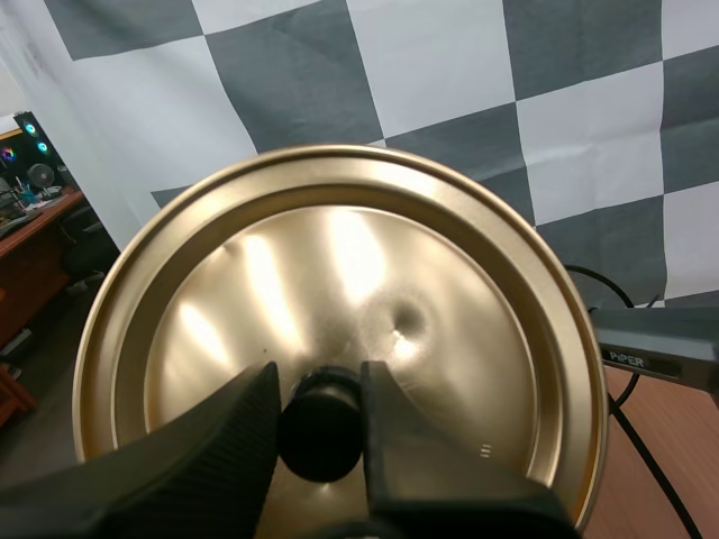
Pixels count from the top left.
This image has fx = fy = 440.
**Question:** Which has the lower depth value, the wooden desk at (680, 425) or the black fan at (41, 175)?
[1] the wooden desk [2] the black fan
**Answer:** [1]

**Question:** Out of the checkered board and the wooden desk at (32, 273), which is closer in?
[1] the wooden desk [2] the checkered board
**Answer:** [2]

